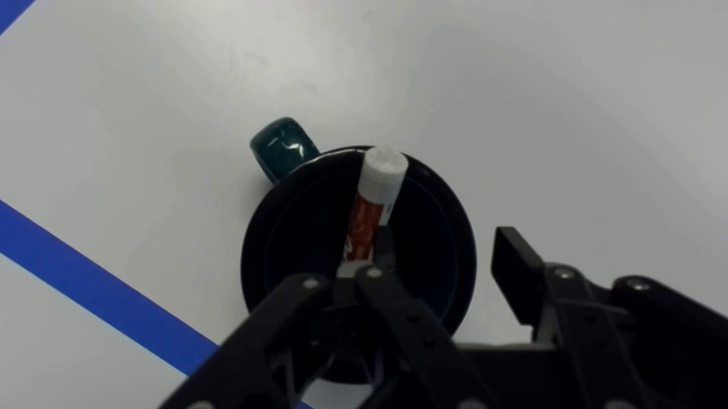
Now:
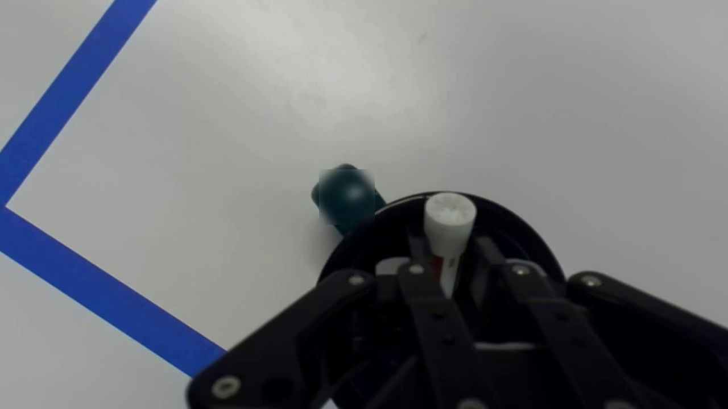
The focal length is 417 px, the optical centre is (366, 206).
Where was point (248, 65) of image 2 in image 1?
[194, 18]
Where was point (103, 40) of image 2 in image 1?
out of view
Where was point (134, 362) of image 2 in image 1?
[51, 307]
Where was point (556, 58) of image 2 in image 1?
[483, 50]
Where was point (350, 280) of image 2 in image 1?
on the gripper
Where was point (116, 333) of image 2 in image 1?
[32, 276]
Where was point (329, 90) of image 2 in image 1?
[275, 53]
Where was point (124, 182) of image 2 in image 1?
[51, 122]
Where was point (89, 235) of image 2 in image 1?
[6, 174]
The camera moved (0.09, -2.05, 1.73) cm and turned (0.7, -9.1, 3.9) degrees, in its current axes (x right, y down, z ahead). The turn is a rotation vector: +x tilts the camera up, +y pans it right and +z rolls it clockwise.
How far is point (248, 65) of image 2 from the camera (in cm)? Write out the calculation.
In image 1: (194, 18)
Lens distortion: small
Without the rotation = (194, 18) rotated by (-0.7, 9.1, -3.9) degrees = (257, 43)
Disparity in y = 43 - 65 = -22 px
Pixels from centre = 43 - 206 = -163 px
Depth = (focal length * move down - pixels from centre * move ahead) / disparity = (417 * (-2.05) - (-163) * 1.73) / (-22) = (-854.85 - (-281.99)) / (-22) = -572.86 / (-22) = 26.0 cm
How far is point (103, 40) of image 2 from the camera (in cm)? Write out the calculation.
In image 1: out of view, so can't triangulate
Estimated depth ≈ 27.1 cm
